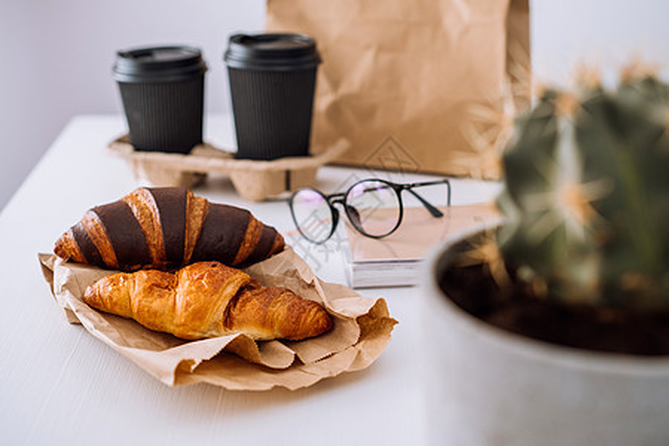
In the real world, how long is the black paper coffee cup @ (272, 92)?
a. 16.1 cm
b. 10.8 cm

b

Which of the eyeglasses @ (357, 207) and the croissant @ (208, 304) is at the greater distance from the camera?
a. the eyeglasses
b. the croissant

a

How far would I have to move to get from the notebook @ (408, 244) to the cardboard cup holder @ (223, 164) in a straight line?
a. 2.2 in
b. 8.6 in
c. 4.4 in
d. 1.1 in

b

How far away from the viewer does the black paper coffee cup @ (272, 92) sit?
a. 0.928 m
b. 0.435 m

a

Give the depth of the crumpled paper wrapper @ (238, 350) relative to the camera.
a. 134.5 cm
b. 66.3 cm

b

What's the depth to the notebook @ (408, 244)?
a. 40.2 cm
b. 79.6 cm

b

